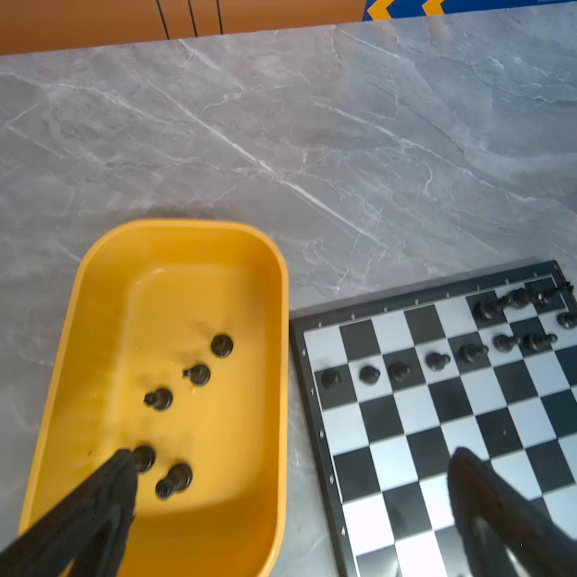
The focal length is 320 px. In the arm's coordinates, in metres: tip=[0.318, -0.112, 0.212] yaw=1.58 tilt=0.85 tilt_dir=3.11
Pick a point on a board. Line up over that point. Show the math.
Board: pixel (537, 411)
Spot straight below the gripper: (280, 442)
Error right in the image: about 0.223 m
Error up in the image: about 0.018 m
Image right, in the arm's axes = (cos(yaw), sin(yaw)) = (cos(1.58), sin(1.58)) = (-0.009, 1.000)
Image up, in the arm's axes = (-sin(yaw), cos(yaw)) = (-1.000, -0.009)
Move = error right * image right + error up * image up = 0.223 * (-0.009, 1.000) + 0.018 * (-1.000, -0.009) = (-0.020, 0.223) m
Target = tip + move = (0.318, -0.112) + (-0.020, 0.223) = (0.298, 0.111) m
Distance to move = sqrt((-0.020)^2 + 0.223^2) = 0.224 m
Already lined up (within 0.02 m)? 0.224 >= 0.02, so no
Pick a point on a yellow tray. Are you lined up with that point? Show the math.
Yellow tray: pixel (175, 283)
Spot straight below the gripper: (280, 442)
Error right in the image: about -0.102 m
Error up in the image: about 0.129 m
Image right, in the arm's axes = (cos(yaw), sin(yaw)) = (cos(1.58), sin(1.58)) = (-0.009, 1.000)
Image up, in the arm's axes = (-sin(yaw), cos(yaw)) = (-1.000, -0.009)
Move = error right * image right + error up * image up = -0.102 * (-0.009, 1.000) + 0.129 * (-1.000, -0.009) = (-0.128, -0.103) m
Target = tip + move = (0.318, -0.112) + (-0.128, -0.103) = (0.190, -0.215) m
Distance to move = sqrt((-0.128)^2 + (-0.103)^2) = 0.164 m
Lined up (within 0.02 m)? 0.164 >= 0.02, so no
